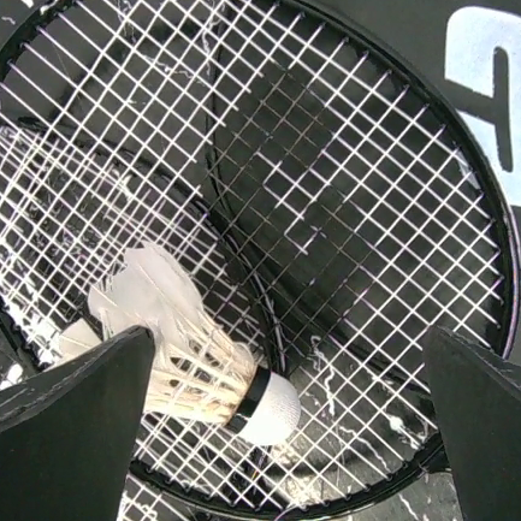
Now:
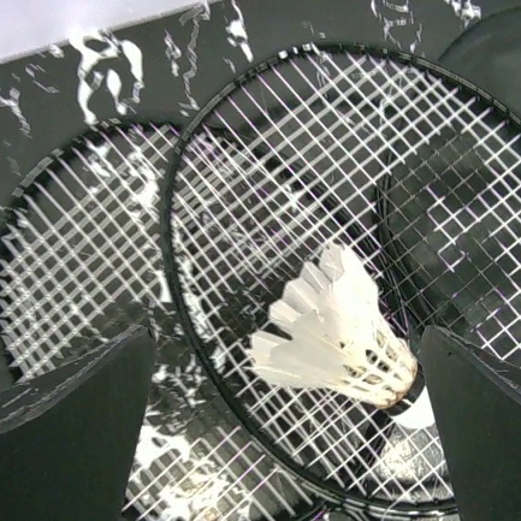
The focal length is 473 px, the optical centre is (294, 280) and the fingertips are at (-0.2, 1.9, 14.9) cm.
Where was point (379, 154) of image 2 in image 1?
[205, 103]
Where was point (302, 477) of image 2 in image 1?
[185, 500]
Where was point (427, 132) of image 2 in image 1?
[257, 64]
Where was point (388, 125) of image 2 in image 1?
[207, 63]
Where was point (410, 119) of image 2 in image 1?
[230, 53]
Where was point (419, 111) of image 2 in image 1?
[239, 39]
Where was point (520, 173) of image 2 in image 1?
[373, 109]
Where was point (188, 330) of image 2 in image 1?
[29, 361]
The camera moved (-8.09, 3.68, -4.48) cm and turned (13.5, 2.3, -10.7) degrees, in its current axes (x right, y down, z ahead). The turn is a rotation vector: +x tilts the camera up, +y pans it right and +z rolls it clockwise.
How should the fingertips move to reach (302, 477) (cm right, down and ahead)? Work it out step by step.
In image 1: (185, 500)
Lens distortion: small
Without the rotation = (185, 500) rotated by (-13.5, -2.3, 10.7) degrees = (89, 627)
Parallax in x = 89 - 302 = -213 px
Pixels from centre = 89 - 294 = -205 px
Depth = (focal length * move right - pixels from centre * move ahead) / parallax = (473 * (-8.09) - (-205) * (-4.48)) / (-213) = (-3826.57 - 918.4) / (-213) = -4744.97 / (-213) = 22.3 cm
Right of the camera = (x - centre x) * depth / focal length = (302 - 294) * 22.3 / 473 = 0.4 cm
Down from the camera = (y - centre y) * depth / focal length = (477 - 280) * 22.3 / 473 = 9.3 cm
From the fingertips = (right, down, depth) - fingertips = (0.4, 9.3, 22.3) - (-0.2, 1.9, 14.9) = (0.6, 7.4, 7.4) cm
If I closed now, would that point be between the fingertips? no
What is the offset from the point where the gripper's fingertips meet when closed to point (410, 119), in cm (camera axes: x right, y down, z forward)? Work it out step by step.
In image 1: (230, 53)
Lens distortion: small
Without the rotation = (230, 53) rotated by (-13.5, -2.3, 10.7) degrees = (247, 168)
Parallax in x = 247 - 410 = -163 px
Pixels from centre = 247 - 294 = -47 px
Depth = (focal length * move right - pixels from centre * move ahead) / parallax = (473 * (-8.09) - (-47) * (-4.48)) / (-163) = (-3826.57 - 210.56) / (-163) = -4037.13 / (-163) = 24.8 cm
Right of the camera = (x - centre x) * depth / focal length = (410 - 294) * 24.8 / 473 = 6.1 cm
Down from the camera = (y - centre y) * depth / focal length = (119 - 280) * 24.8 / 473 = -8.4 cm
From the fingertips = (right, down, depth) - fingertips = (6.1, -8.4, 24.8) - (-0.2, 1.9, 14.9) = (6.3, -10.3, 9.9) cm
If I closed now, would that point be between the fingertips? no
